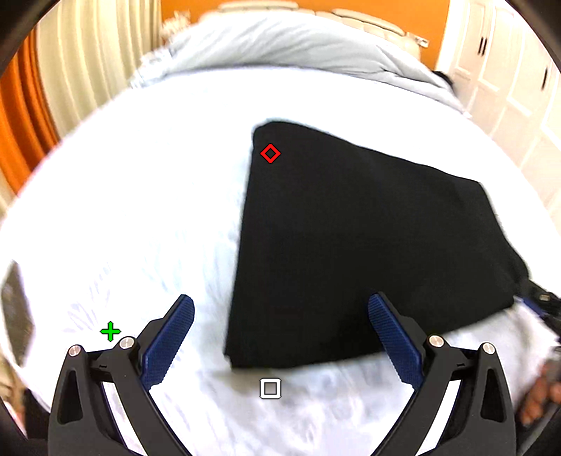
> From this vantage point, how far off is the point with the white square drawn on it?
4.7 in.
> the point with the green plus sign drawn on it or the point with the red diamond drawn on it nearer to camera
The point with the green plus sign drawn on it.
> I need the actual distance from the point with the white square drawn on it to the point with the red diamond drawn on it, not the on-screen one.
7.8 in.
